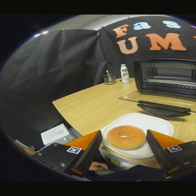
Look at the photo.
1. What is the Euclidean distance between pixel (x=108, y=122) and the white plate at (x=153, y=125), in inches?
around 5.3 in
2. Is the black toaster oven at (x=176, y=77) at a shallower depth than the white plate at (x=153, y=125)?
no
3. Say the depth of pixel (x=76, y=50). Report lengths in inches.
around 39.7 in
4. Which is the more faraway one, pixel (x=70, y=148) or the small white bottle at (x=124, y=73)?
the small white bottle at (x=124, y=73)
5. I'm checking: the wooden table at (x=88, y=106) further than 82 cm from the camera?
no
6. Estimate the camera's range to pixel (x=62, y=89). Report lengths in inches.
around 41.7 in
